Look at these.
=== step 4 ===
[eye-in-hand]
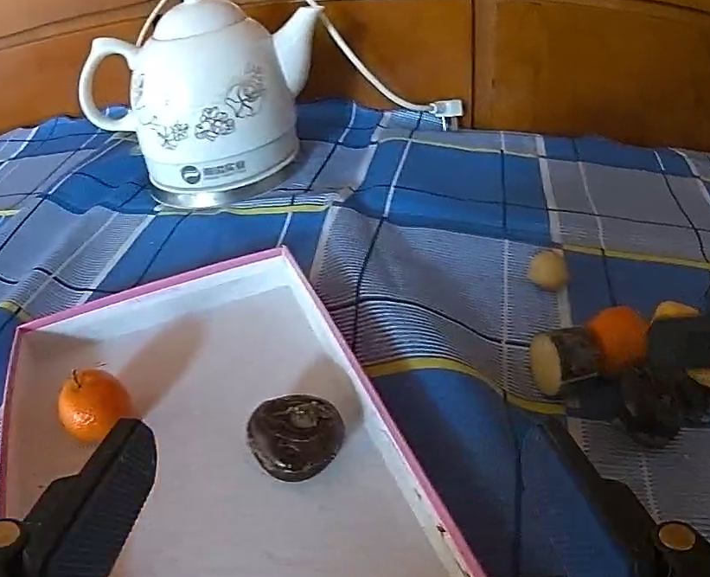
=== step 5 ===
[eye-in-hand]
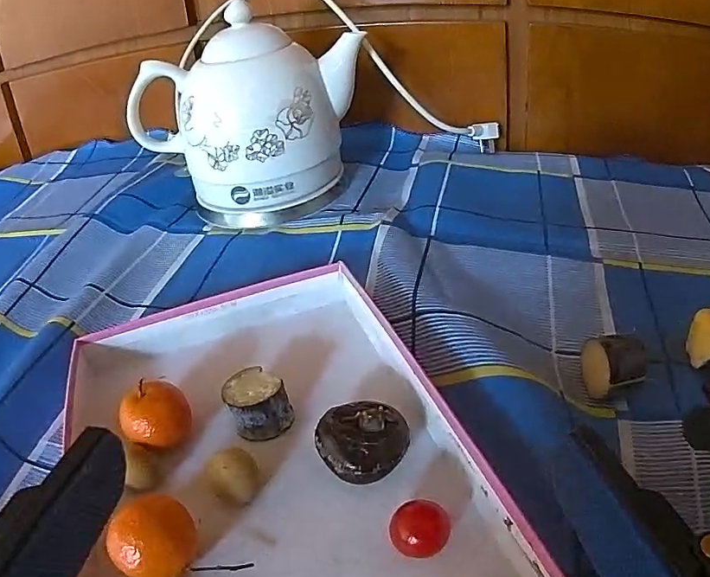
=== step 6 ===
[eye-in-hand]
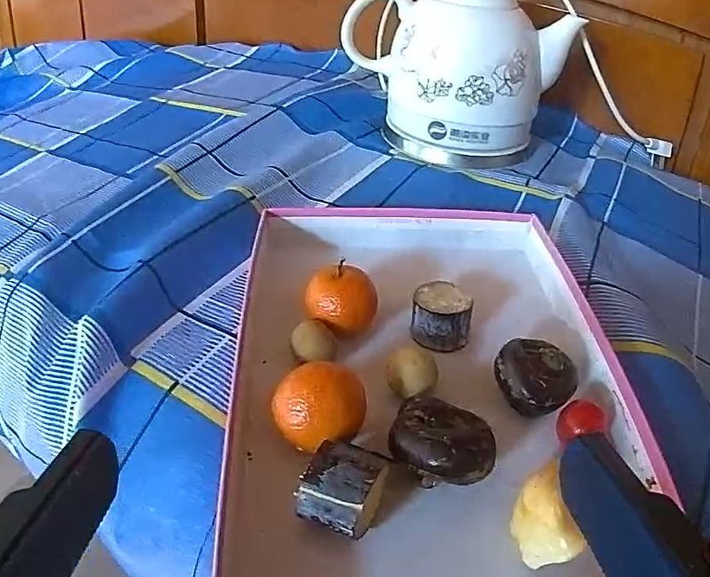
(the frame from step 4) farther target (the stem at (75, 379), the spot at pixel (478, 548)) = The stem at (75, 379).
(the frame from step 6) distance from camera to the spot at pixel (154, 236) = 33.7 cm.
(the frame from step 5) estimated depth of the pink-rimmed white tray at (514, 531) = 19.6 cm.
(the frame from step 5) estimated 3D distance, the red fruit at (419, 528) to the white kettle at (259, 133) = 33.9 cm.
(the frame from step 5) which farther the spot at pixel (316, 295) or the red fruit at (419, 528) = The spot at pixel (316, 295).
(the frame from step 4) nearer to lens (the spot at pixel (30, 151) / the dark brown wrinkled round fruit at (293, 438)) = The dark brown wrinkled round fruit at (293, 438).
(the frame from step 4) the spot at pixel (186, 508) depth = 22.8 cm.
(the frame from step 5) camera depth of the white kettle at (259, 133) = 42.8 cm.
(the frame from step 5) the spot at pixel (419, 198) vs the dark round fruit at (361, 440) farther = The spot at pixel (419, 198).
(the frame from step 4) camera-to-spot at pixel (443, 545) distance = 19.6 cm.
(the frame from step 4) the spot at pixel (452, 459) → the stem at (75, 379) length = 19.1 cm.
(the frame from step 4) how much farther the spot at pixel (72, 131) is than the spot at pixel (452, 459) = 41.7 cm.
